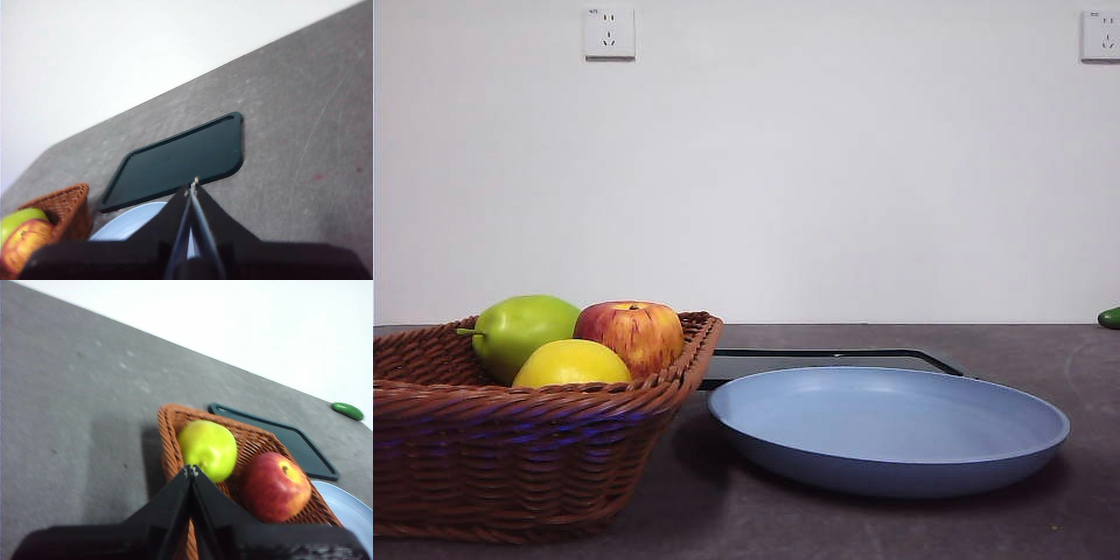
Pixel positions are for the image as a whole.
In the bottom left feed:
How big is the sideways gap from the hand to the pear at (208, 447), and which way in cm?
1.8 cm to the right
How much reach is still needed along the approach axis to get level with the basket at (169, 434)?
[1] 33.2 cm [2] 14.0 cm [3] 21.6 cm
[2]
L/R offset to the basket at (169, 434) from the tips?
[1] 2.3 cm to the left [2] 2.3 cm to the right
[1]
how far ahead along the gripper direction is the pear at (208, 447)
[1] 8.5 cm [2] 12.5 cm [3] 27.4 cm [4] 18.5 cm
[2]
